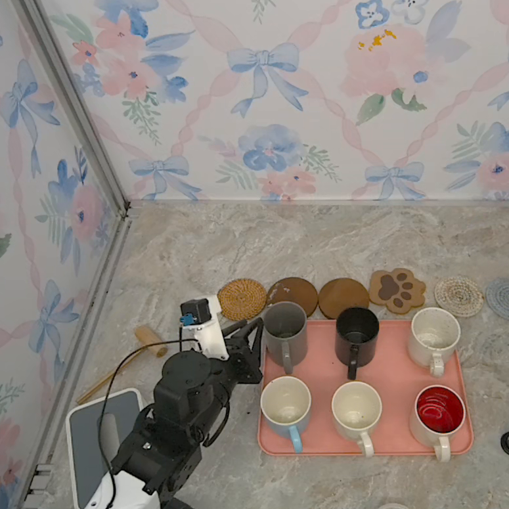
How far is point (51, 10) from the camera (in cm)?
89.4
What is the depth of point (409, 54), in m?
0.968
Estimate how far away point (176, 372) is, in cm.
58.1
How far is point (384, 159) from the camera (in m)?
1.175
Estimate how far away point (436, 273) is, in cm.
110.0
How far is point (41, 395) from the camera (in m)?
0.936
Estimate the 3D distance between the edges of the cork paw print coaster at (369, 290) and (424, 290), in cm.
12.0
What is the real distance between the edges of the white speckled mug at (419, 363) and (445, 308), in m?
0.115
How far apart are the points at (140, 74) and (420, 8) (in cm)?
57.0
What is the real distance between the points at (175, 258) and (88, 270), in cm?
20.1
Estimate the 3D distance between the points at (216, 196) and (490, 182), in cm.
69.1
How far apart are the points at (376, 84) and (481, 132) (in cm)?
27.4
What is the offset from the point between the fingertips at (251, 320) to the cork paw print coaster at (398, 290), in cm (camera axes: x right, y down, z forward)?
27.6, -2.6, 28.1
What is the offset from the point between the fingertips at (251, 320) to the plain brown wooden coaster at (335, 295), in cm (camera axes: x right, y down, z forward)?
13.9, -1.6, 26.9
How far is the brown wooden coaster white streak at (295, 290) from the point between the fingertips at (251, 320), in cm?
28.4
